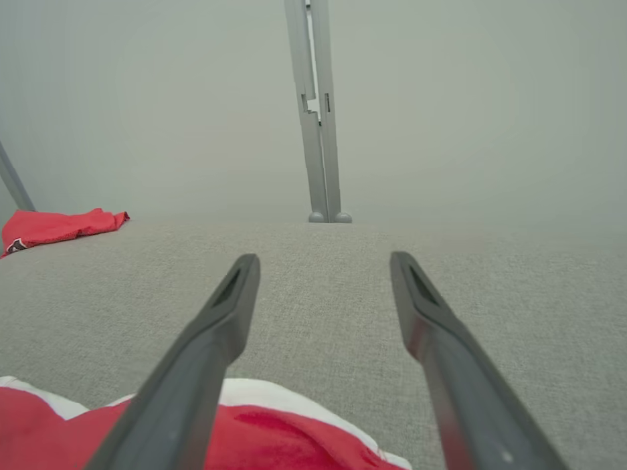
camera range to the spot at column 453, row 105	598 millimetres
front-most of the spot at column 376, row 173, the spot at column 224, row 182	the spot at column 376, row 173
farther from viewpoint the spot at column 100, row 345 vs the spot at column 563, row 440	the spot at column 100, row 345
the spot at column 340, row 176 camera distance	730 millimetres
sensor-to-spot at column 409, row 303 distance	89 millimetres
